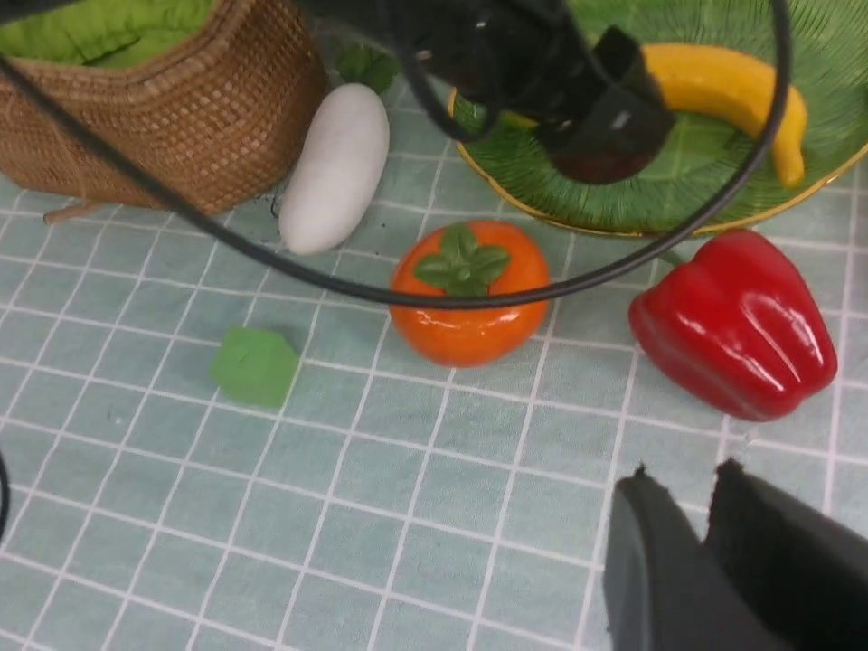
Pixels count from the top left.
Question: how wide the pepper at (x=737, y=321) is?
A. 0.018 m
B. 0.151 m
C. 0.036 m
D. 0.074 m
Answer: D.

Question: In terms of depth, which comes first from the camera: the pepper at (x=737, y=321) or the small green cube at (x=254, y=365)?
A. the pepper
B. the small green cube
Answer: A.

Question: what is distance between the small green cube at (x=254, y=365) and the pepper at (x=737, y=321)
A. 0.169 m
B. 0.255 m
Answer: B.

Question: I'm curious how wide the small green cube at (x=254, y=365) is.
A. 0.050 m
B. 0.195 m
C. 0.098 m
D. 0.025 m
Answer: A.

